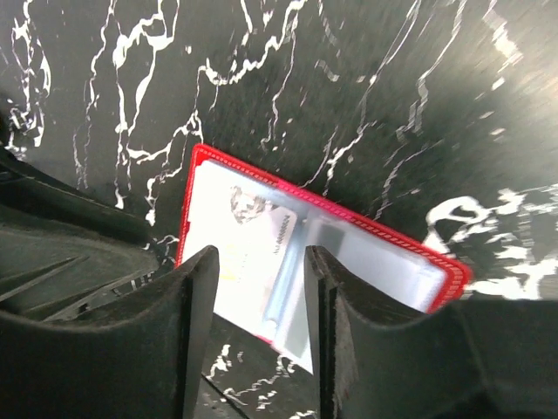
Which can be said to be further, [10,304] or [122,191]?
[122,191]

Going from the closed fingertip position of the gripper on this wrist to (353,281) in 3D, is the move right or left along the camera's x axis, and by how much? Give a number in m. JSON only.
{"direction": "right", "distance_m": 0.029}

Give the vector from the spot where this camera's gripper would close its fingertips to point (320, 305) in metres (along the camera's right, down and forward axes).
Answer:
(0.022, 0.015, -0.032)

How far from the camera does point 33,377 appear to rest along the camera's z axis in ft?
0.13

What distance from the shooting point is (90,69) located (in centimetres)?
23.4

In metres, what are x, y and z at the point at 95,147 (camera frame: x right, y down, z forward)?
(-0.137, -0.048, 0.254)

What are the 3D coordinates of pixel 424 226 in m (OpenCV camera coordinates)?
(0.066, 0.006, 0.156)

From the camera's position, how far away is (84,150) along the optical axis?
0.26m

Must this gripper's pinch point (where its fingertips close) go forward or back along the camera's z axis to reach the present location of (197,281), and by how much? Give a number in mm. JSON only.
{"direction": "back", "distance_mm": 37}

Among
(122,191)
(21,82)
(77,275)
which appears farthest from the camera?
(21,82)

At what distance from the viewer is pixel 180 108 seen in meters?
0.20

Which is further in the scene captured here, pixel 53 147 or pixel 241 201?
pixel 53 147

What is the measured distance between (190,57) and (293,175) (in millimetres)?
90

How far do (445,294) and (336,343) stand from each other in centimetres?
8.7

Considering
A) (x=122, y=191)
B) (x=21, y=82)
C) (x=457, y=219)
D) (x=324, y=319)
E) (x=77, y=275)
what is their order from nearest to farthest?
(x=324, y=319) < (x=457, y=219) < (x=77, y=275) < (x=122, y=191) < (x=21, y=82)

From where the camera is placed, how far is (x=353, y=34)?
149 mm

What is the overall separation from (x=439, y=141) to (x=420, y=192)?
0.02 meters

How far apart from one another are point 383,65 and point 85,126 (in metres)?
0.22

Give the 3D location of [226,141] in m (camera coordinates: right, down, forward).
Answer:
(-0.030, -0.040, 0.195)

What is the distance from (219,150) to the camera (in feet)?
0.65

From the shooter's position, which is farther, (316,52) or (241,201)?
(241,201)

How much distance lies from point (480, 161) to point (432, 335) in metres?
0.12

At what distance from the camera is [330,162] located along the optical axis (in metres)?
0.17

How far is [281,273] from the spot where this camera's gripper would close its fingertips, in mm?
45

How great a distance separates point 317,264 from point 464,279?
0.248ft

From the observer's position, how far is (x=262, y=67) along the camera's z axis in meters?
0.17

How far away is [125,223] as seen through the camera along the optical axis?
0.20m
